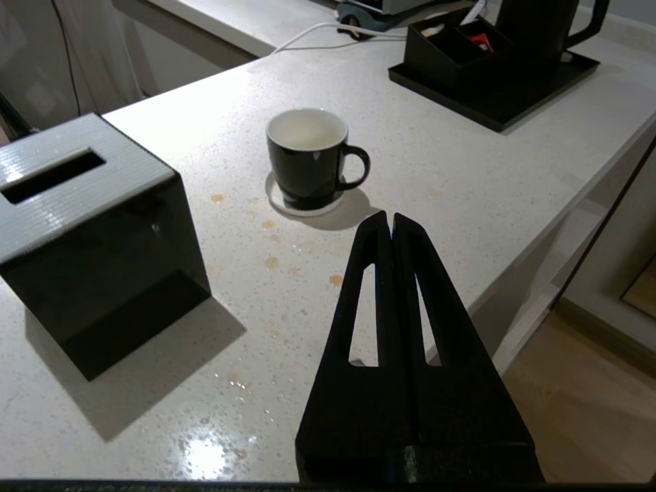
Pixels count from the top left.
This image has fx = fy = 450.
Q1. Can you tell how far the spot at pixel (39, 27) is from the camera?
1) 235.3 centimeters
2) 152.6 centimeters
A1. 2)

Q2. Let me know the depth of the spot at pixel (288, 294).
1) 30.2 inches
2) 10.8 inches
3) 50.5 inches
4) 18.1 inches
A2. 4)

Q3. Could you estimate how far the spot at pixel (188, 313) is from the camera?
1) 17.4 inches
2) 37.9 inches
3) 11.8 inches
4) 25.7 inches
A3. 1)

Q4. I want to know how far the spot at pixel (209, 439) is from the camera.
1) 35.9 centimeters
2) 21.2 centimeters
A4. 1)

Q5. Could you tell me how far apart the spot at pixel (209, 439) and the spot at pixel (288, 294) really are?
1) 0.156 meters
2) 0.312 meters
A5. 1)

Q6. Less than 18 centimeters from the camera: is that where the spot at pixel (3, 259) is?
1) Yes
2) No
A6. 2)

